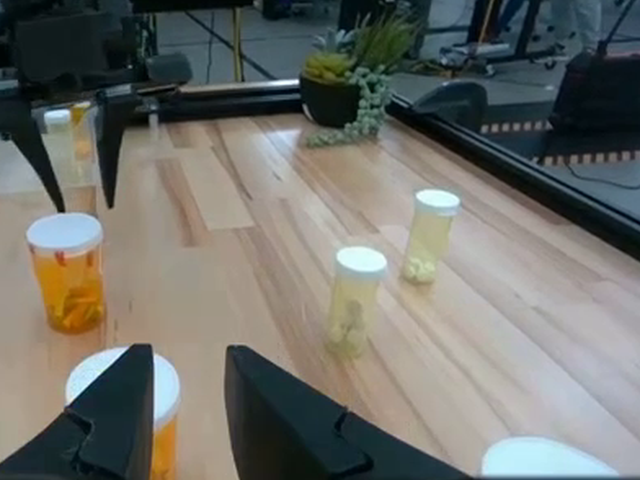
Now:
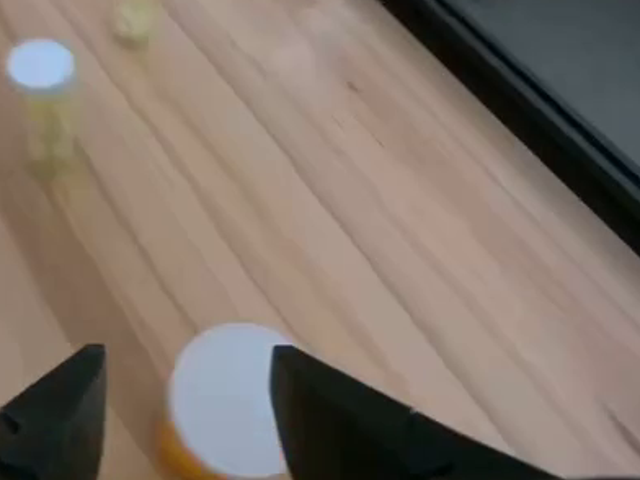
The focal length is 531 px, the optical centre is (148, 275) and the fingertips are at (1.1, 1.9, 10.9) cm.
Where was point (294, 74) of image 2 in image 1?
[587, 325]
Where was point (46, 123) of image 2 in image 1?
[347, 315]
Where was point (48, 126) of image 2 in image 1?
[348, 317]
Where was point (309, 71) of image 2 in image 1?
[603, 325]
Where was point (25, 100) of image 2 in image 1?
[338, 287]
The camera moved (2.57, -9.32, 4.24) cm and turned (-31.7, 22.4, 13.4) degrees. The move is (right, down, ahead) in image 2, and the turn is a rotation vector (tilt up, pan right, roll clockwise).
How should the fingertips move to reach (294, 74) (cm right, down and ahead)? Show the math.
Same point in image 1: (587, 325)
Lens distortion: small
Corrected for the turn = (587, 325) rotated by (31.7, -22.4, -13.4) degrees = (313, -45)
Disparity in y = -45 - 74 = -119 px
Pixels from centre = -45 - 275 = -320 px
Depth = (focal length * move down - pixels from centre * move ahead) / disparity = (531 * (-9.32) - (-320) * 4.24) / (-119) = (-4948.92 - (-1356.8)) / (-119) = -3592.12 / (-119) = 30.2 cm
Right of the camera = (x - centre x) * depth / focal length = (294 - 148) * 30.2 / 531 = 8.3 cm
Down from the camera = (y - centre y) * depth / focal length = (74 - 275) * 30.2 / 531 = -11.4 cm
Offset = (right, down, depth) - fingertips = (8.3, -11.4, 30.2) - (1.1, 1.9, 10.9) = (7.2, -13.3, 19.3) cm
Would the fingertips close on that exact spot? no
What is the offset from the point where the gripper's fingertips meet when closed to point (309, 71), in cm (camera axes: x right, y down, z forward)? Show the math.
Same point in image 1: (603, 325)
Lens distortion: small
Corrected for the turn = (603, 325) rotated by (31.7, -22.4, -13.4) degrees = (325, -47)
Disparity in y = -47 - 71 = -118 px
Pixels from centre = -47 - 275 = -322 px
Depth = (focal length * move down - pixels from centre * move ahead) / disparity = (531 * (-9.32) - (-322) * 4.24) / (-118) = (-4948.92 - (-1365.28)) / (-118) = -3583.64 / (-118) = 30.4 cm
Right of the camera: about 9.3 cm
Down from the camera: about -11.8 cm
Offset = (right, down, depth) - fingertips = (9.3, -11.8, 30.4) - (1.1, 1.9, 10.9) = (8.2, -13.7, 19.5) cm
Would the fingertips close on that exact spot? no
